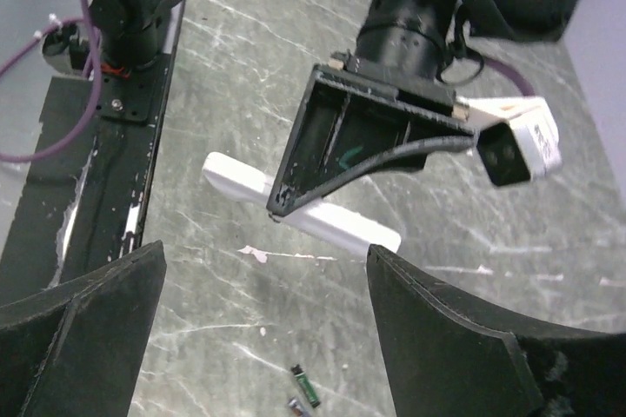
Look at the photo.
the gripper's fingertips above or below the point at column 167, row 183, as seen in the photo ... below
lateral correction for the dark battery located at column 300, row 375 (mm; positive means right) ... +28
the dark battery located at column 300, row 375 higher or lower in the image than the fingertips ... lower
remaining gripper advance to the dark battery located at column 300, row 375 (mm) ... 31
